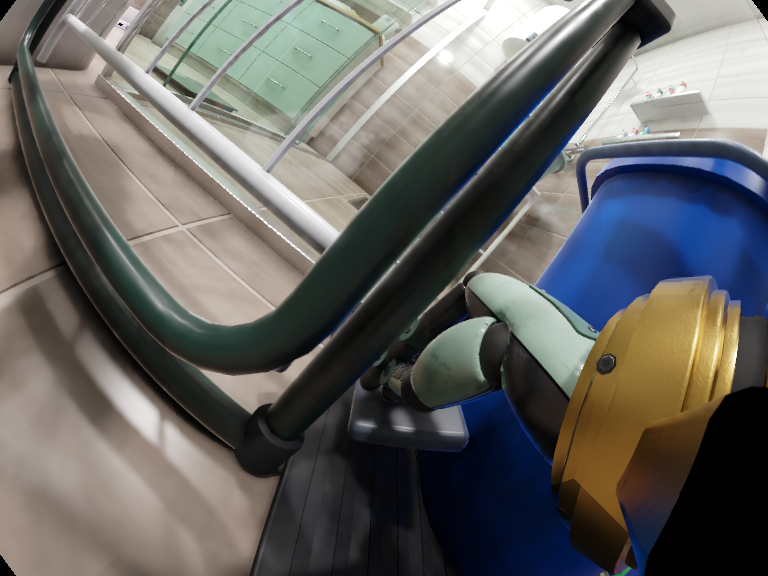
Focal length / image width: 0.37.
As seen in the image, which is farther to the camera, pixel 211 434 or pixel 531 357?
pixel 211 434

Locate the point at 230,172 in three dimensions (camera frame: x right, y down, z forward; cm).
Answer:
(-6.5, -4.9, 10.1)

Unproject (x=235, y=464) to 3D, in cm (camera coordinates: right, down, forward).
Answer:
(-6.9, 8.2, 10.0)

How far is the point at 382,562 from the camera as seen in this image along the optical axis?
9.5 cm

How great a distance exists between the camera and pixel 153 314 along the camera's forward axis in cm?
6.8

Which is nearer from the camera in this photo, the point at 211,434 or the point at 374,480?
the point at 211,434

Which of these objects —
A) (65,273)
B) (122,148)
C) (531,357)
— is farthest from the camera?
(122,148)

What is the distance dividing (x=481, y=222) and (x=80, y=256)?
183 mm

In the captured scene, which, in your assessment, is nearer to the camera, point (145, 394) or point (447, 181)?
point (447, 181)

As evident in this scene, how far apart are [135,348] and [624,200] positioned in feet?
0.938

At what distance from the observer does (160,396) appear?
0.313 feet

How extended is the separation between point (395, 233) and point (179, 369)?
0.109 metres

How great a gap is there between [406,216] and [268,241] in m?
0.264

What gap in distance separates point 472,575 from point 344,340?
0.176 meters

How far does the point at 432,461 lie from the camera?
16.8 cm

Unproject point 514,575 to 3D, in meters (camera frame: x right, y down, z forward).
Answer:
(0.078, 0.172, 0.091)

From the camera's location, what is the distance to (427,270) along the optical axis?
85mm

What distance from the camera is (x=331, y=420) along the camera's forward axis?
6.38 inches

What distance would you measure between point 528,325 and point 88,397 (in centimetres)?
16.4

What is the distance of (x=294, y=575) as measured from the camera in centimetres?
6.7

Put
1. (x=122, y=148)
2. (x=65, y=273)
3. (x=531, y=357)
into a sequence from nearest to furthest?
(x=531, y=357), (x=65, y=273), (x=122, y=148)

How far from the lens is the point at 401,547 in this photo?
10.9cm

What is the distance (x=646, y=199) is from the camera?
11.2 cm
